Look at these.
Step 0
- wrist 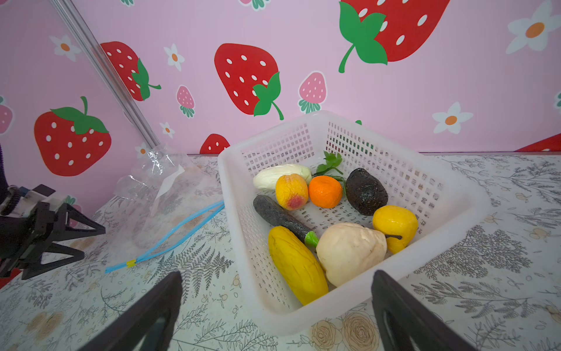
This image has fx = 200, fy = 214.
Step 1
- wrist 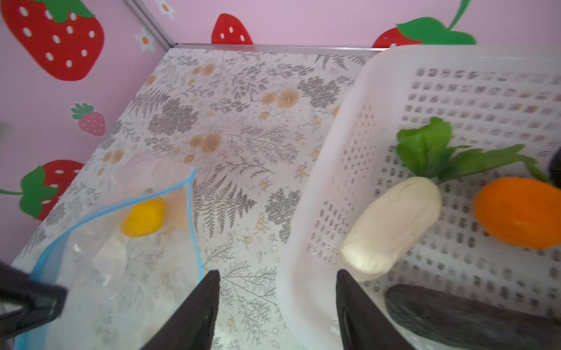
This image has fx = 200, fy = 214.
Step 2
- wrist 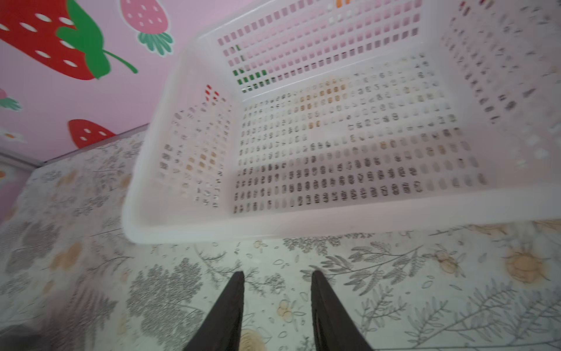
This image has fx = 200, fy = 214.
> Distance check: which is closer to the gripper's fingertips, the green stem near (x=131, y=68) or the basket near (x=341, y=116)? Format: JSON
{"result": "basket"}
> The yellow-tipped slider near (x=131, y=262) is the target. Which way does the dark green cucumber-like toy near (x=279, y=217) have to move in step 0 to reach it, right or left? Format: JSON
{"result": "left"}
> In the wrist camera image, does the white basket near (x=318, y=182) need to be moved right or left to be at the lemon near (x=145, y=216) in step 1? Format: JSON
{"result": "left"}
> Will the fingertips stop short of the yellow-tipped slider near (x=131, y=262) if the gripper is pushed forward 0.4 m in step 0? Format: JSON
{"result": false}
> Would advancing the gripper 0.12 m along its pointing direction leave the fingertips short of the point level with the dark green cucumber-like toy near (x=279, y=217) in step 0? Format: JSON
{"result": true}
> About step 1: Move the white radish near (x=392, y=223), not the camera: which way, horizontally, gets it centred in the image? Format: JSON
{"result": "left"}
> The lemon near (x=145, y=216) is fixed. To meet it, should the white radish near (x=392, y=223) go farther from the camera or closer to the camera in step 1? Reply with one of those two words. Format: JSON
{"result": "farther"}
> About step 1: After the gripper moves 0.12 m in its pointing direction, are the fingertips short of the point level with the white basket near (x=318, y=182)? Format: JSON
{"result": false}
